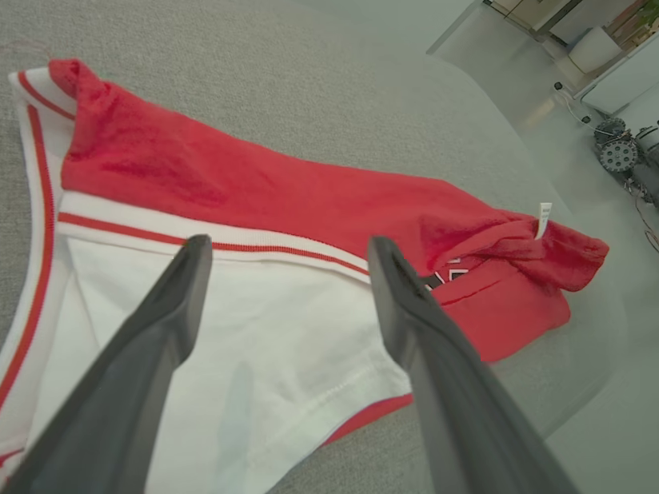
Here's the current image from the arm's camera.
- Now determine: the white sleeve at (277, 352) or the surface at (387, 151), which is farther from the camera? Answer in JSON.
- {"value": "surface at (387, 151)"}
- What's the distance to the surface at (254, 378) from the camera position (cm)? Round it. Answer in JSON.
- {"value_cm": 16}
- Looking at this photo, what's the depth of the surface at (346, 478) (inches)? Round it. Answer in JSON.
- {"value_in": 8}
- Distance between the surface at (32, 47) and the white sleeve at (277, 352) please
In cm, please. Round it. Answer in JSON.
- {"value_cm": 19}
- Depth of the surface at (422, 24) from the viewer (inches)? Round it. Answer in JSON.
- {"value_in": 33}
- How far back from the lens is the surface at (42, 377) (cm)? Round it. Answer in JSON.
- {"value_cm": 12}
